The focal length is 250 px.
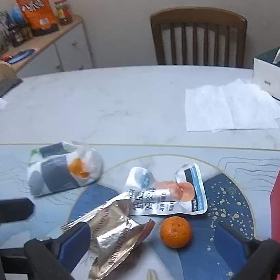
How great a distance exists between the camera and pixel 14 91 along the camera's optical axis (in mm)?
702

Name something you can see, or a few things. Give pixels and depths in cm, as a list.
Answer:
- tangerine [175,232]: 26.4 cm

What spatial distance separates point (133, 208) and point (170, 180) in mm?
68

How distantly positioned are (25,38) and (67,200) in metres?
1.031

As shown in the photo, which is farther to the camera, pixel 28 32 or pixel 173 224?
pixel 28 32

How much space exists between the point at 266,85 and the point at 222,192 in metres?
0.285

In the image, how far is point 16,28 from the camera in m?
1.038

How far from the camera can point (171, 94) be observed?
533 mm

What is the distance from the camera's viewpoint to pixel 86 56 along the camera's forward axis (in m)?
1.291

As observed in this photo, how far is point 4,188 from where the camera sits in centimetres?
40.0

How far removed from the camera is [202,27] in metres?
1.117

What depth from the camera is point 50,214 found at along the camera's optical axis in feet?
1.125

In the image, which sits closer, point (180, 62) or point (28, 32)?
point (28, 32)

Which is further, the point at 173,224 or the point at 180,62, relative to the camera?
the point at 180,62

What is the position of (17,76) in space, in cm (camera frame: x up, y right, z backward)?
(22.1, -41.1, -77.6)

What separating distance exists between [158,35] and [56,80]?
675 millimetres

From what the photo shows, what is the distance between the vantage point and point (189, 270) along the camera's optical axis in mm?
254

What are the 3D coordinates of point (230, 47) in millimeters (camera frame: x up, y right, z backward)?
(444, 416, -1093)
